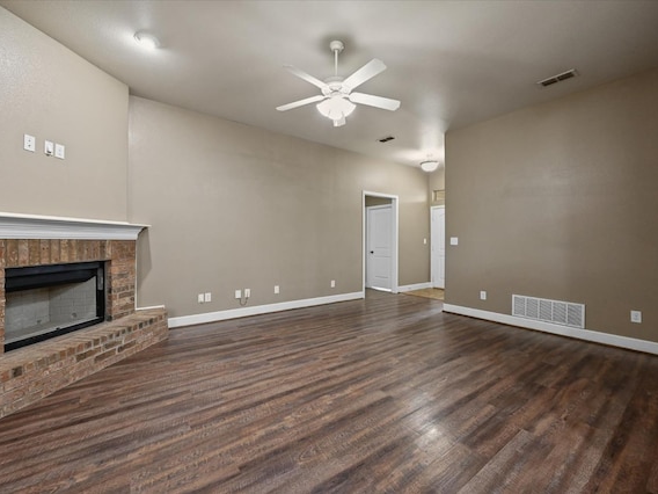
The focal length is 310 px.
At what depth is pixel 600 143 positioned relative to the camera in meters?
3.50

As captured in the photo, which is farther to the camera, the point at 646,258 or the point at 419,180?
the point at 419,180

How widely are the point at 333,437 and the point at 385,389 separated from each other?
73 cm

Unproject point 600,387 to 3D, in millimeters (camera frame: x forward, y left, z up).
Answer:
(2458, -2188, -1134)

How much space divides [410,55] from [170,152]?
308 centimetres

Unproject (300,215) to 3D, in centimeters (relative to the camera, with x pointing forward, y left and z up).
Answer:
(525, 49, 54)

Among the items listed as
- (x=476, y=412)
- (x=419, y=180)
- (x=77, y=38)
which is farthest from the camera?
(x=419, y=180)

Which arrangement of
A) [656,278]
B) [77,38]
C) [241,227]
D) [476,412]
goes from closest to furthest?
[476,412] < [77,38] < [656,278] < [241,227]

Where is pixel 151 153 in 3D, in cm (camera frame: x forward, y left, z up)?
(382, 222, 116)

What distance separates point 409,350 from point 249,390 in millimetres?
1710

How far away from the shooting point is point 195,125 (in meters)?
4.15

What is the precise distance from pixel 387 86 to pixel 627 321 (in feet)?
12.1

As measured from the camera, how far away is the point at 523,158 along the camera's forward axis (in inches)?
164

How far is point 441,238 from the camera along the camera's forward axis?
296 inches

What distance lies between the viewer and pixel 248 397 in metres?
2.29

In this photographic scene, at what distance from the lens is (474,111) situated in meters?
4.18

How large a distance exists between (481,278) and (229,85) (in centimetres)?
429

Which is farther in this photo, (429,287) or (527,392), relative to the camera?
(429,287)

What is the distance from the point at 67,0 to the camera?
7.34ft

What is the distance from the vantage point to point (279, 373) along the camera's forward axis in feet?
8.84

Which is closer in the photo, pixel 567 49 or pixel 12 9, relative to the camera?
pixel 12 9

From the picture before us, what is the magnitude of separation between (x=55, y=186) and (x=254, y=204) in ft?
7.74

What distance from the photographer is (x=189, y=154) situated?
13.5 ft
